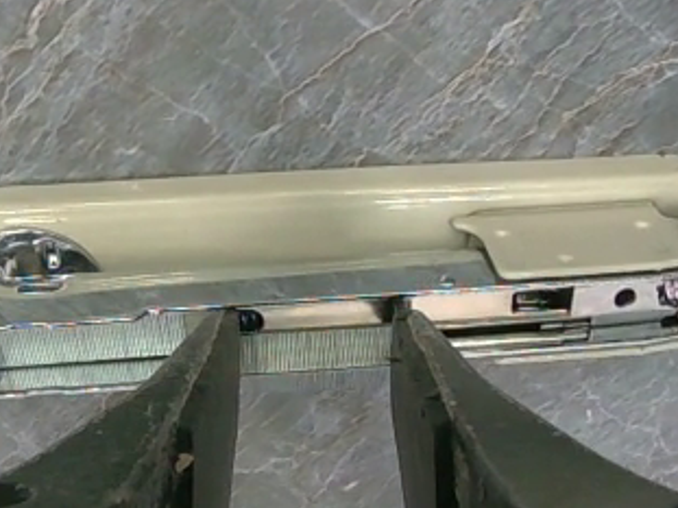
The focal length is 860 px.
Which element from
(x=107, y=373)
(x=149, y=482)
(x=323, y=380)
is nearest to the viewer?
(x=149, y=482)

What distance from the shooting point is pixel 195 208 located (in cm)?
15.6

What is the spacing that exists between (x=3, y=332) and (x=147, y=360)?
2.5cm

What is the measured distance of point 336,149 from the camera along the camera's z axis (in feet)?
0.538

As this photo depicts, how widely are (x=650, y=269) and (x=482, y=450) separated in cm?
7.4

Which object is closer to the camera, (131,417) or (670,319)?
(131,417)

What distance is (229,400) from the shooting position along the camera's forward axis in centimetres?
15.3

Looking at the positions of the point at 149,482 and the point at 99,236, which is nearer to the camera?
the point at 149,482

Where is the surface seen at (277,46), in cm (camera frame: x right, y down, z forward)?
(-1.1, -3.7, 15.3)

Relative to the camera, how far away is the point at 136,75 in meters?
0.152

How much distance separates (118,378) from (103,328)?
0.036ft

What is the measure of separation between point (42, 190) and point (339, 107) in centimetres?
5.8

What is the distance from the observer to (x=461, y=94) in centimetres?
16.1

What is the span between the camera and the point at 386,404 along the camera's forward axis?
199mm

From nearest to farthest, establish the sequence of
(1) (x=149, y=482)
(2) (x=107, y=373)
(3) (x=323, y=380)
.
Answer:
(1) (x=149, y=482), (2) (x=107, y=373), (3) (x=323, y=380)

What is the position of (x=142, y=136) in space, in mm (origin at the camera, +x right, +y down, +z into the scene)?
(-37, -22, 159)

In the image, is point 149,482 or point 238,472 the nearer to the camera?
point 149,482

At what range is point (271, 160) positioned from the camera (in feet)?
0.538

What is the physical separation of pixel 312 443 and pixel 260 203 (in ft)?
0.233

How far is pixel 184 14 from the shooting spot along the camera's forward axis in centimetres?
14.8

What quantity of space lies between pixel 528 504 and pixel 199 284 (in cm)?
9.1

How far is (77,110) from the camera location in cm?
15.5

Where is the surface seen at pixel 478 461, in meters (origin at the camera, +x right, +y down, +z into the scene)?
(0.014, 0.021, 0.086)
